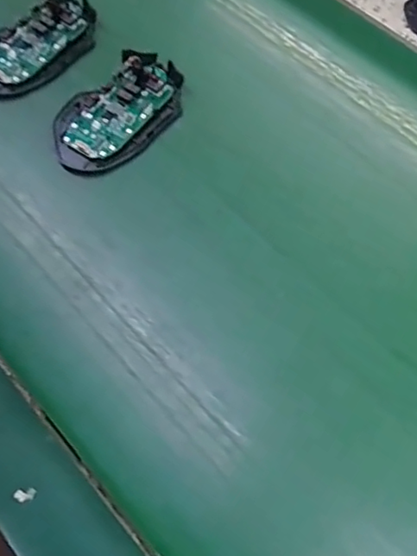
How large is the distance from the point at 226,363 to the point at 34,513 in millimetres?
136

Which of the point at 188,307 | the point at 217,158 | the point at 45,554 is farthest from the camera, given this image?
the point at 217,158

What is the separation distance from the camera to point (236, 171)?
43.2 centimetres

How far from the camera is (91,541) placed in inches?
13.36

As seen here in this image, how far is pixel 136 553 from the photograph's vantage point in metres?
0.342

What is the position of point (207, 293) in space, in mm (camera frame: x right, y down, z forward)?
(0, 10, 401)

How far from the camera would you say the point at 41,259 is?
0.420 metres

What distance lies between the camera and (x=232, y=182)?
1.408 feet

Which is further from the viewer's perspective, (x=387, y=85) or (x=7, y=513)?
(x=387, y=85)

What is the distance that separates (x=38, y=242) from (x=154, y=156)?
10.4 cm

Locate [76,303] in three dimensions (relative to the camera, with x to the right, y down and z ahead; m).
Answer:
(-0.086, 0.016, 0.402)

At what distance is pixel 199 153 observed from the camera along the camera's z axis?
0.441 m

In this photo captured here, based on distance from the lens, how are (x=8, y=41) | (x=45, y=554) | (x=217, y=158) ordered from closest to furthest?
(x=45, y=554), (x=217, y=158), (x=8, y=41)

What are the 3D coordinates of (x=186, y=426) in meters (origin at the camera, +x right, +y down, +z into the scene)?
(-0.012, 0.087, 0.362)

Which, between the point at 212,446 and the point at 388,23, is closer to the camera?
the point at 212,446

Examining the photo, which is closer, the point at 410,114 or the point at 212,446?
the point at 212,446

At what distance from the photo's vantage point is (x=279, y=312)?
0.404 m

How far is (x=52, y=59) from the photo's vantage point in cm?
48.9

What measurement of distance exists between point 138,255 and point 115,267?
0.018 metres

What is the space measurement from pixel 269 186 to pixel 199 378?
0.477ft

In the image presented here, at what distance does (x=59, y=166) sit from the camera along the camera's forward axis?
0.452 meters

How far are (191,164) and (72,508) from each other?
238mm

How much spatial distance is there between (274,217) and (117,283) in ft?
0.387
